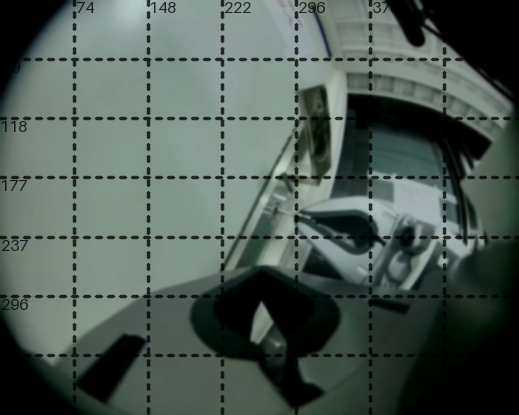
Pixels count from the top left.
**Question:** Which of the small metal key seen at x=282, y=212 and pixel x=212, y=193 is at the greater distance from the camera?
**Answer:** The small metal key seen at x=282, y=212

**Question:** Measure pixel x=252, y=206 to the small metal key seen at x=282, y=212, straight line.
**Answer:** Approximately 6.6 centimetres

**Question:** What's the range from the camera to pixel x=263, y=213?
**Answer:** Approximately 15.9 centimetres

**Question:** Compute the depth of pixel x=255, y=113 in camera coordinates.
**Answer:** Approximately 11.4 centimetres

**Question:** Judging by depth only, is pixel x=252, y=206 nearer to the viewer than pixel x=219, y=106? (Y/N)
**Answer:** N

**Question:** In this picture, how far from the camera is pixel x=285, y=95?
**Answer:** Approximately 14.0 centimetres

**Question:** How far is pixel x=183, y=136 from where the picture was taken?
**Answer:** Approximately 7.0 centimetres

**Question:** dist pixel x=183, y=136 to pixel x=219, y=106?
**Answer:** Approximately 4.1 centimetres

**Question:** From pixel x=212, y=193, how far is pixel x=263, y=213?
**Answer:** Approximately 7.5 centimetres

